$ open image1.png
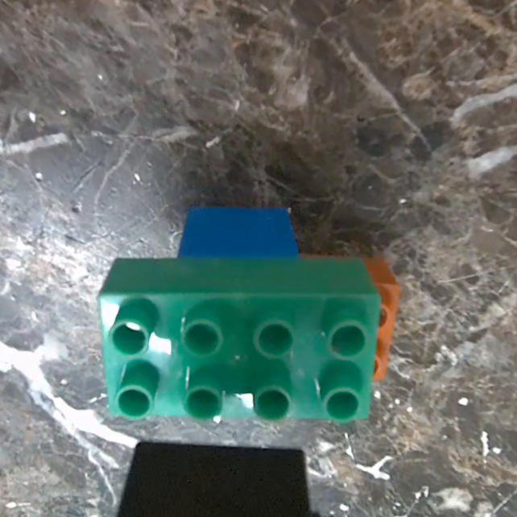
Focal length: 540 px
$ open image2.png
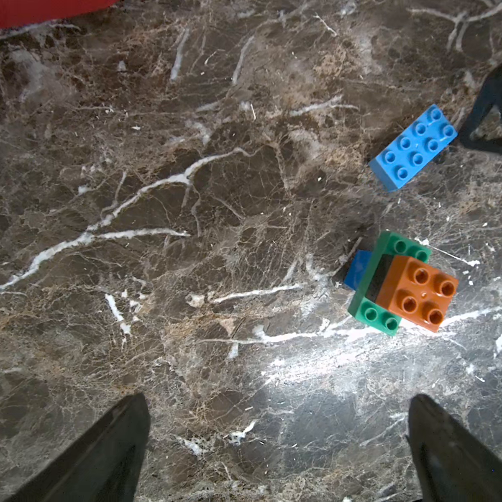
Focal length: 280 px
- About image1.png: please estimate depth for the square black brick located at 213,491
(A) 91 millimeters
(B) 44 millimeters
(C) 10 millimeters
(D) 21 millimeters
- A
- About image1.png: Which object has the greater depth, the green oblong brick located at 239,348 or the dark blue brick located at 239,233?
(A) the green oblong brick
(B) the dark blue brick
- B
